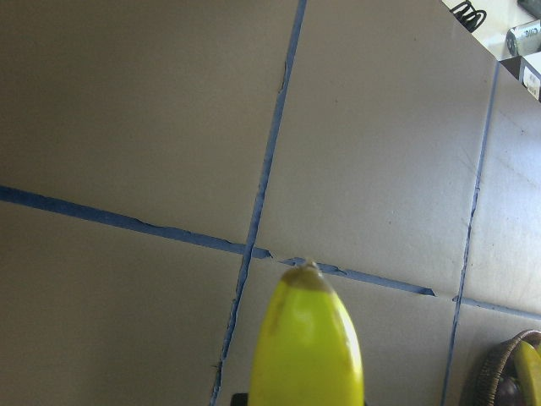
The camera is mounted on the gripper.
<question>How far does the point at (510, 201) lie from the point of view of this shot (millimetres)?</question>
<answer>695 mm.</answer>
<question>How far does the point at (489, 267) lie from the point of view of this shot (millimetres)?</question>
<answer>657 mm.</answer>
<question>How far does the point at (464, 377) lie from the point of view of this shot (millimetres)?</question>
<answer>620 mm.</answer>
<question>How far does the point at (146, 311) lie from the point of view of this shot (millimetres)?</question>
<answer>328 mm.</answer>
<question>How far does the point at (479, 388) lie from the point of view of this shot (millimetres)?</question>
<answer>642 mm.</answer>
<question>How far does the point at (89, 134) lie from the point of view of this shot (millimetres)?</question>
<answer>300 mm.</answer>
